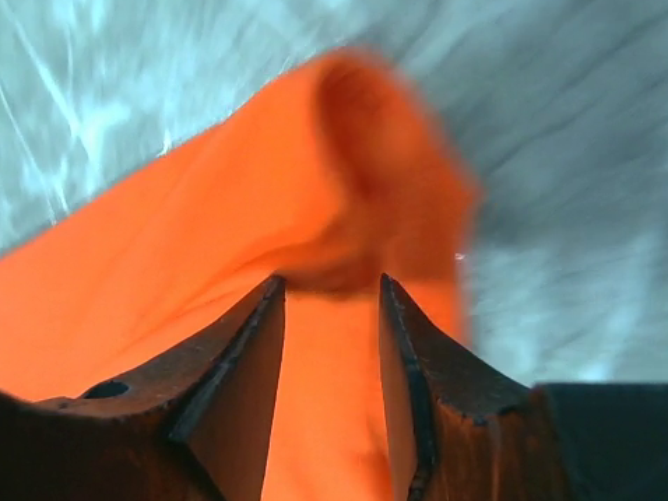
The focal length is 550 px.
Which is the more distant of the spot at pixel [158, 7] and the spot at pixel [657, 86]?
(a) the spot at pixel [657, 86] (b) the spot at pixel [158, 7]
(b) the spot at pixel [158, 7]
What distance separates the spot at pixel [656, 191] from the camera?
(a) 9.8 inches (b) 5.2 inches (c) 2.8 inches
(b) 5.2 inches
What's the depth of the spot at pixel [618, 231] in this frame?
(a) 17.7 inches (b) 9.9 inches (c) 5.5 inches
(c) 5.5 inches
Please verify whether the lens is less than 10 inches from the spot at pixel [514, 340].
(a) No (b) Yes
(b) Yes
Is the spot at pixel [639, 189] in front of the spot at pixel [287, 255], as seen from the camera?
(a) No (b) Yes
(b) Yes
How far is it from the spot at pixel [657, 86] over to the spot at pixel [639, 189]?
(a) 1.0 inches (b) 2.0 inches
(a) 1.0 inches
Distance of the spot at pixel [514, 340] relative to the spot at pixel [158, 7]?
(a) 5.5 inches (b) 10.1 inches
(a) 5.5 inches
